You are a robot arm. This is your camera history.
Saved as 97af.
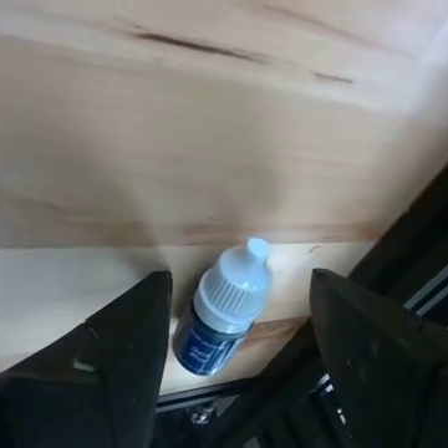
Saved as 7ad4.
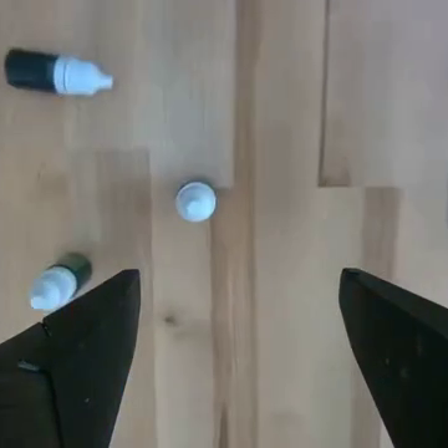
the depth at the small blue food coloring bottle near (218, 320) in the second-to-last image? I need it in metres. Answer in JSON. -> {"answer_m": 0.107}
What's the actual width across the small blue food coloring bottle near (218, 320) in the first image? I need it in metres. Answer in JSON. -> {"answer_m": 0.018}
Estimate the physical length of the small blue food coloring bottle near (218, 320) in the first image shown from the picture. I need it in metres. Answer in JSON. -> {"answer_m": 0.044}
